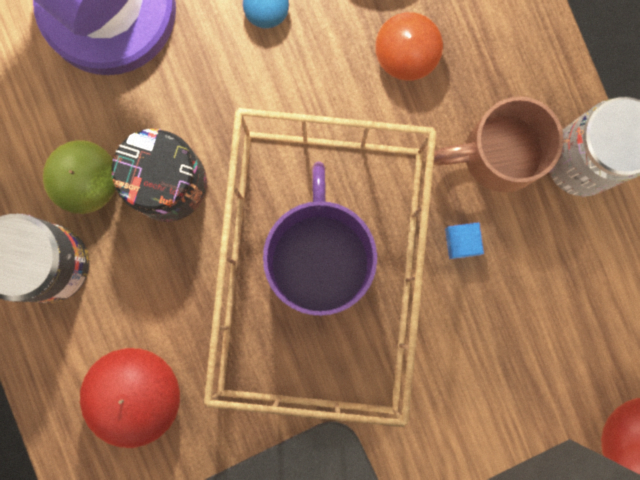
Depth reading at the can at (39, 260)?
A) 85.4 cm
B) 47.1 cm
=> A
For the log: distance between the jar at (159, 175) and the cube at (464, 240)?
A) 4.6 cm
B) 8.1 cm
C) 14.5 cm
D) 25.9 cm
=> D
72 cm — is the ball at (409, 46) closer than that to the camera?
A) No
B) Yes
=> A
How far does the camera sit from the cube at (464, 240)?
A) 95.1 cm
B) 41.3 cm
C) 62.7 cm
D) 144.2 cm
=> A
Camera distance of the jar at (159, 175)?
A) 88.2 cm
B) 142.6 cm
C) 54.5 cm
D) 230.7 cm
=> A
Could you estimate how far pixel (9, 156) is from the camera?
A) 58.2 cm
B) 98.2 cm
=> B
